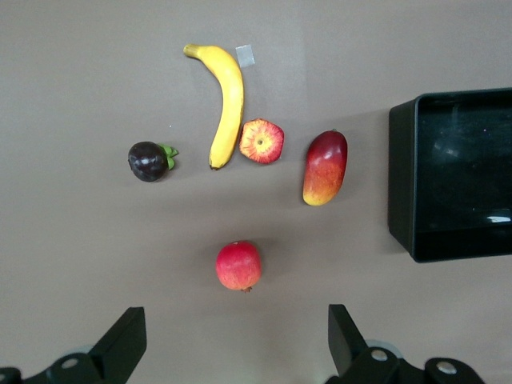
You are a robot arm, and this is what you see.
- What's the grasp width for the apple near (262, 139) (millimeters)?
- About 63 mm.
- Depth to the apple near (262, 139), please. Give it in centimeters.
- The camera is 45.5 cm from the apple near (262, 139).
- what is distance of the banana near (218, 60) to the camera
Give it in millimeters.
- Looks like 452 mm.
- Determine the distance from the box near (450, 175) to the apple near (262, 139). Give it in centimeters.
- Roughly 34.3 cm in a straight line.
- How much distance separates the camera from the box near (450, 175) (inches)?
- 21.1 in.
